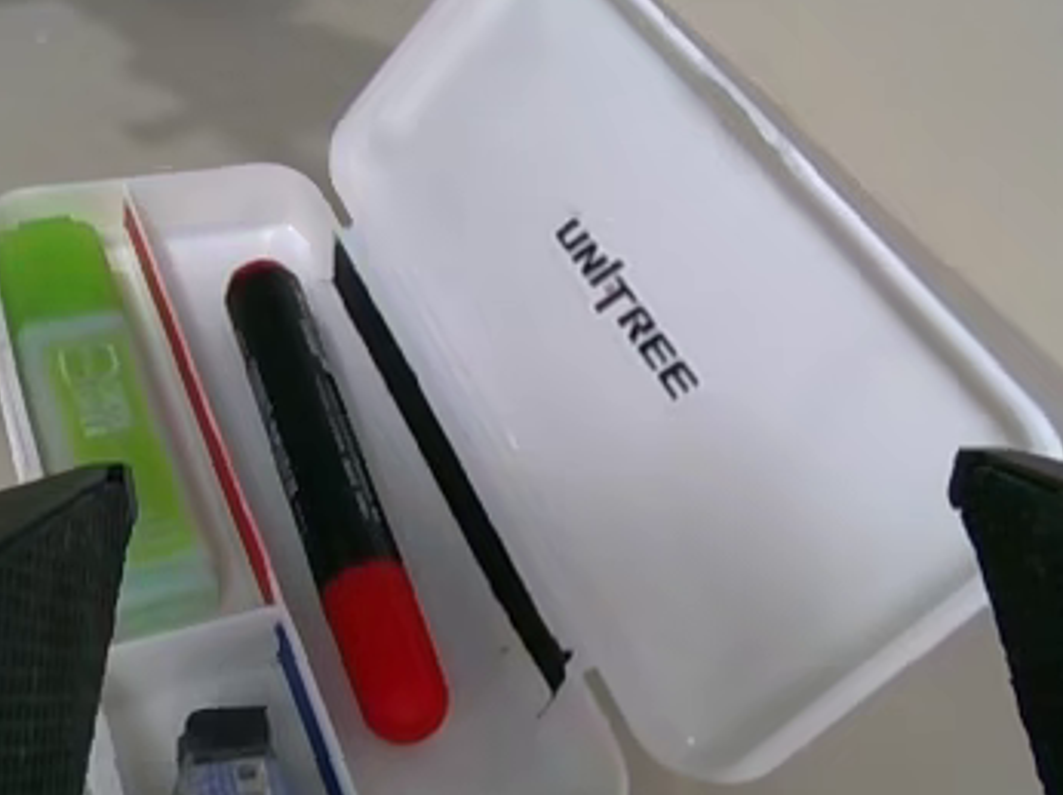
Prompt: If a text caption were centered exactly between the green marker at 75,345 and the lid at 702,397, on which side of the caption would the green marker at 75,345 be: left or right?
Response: left

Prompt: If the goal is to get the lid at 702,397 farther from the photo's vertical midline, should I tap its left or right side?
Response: left

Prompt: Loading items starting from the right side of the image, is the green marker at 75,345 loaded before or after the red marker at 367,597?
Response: after

